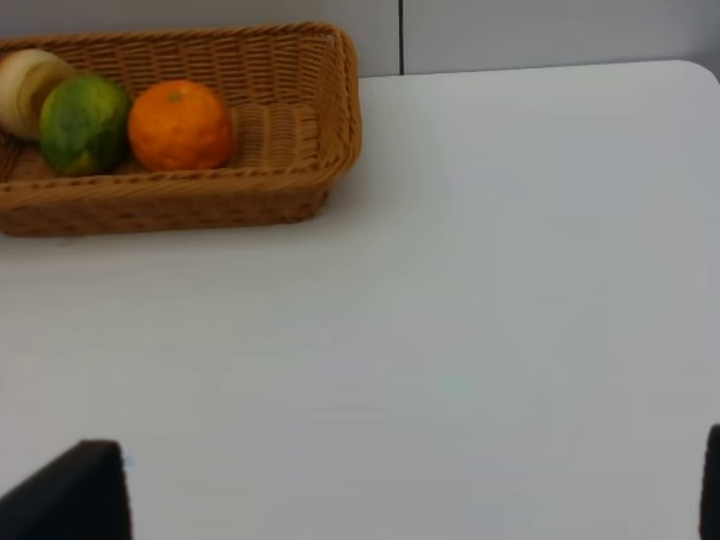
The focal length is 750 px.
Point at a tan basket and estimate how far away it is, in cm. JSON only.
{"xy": [286, 79], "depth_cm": 61.9}
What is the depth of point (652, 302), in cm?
48.6
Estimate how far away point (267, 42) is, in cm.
60.0
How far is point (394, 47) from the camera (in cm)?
65.2
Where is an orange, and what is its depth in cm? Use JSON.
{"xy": [179, 122], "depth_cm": 52.7}
